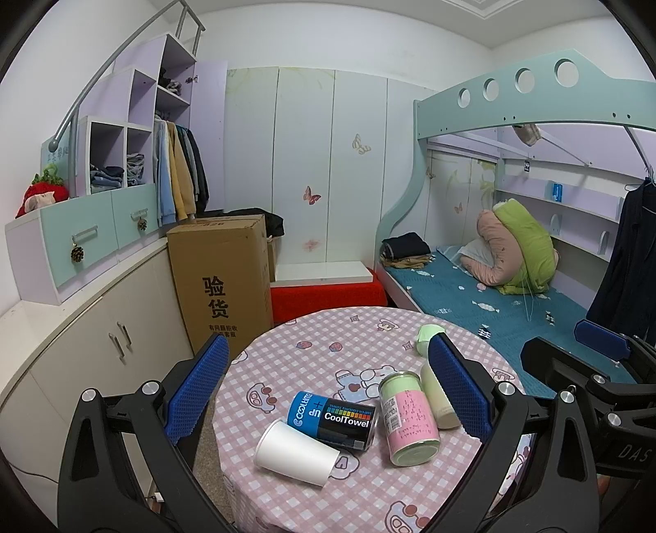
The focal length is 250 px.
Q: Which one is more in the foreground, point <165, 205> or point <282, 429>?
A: Point <282, 429>.
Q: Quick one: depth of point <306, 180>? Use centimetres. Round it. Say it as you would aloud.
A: One hundred sixty-nine centimetres.
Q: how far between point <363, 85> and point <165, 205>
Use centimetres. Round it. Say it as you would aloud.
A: One hundred fifty-four centimetres.
